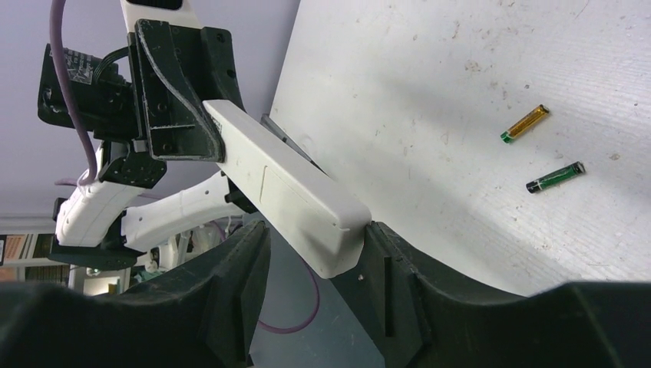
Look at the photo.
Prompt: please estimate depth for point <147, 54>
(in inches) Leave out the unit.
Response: 9.0

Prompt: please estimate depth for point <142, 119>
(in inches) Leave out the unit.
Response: 10.0

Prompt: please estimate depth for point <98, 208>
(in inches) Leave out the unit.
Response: 16.9

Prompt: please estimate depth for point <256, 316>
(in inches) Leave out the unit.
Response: 4.9

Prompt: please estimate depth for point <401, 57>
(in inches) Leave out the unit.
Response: 17.3

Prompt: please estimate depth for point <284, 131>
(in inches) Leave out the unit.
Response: 28.1

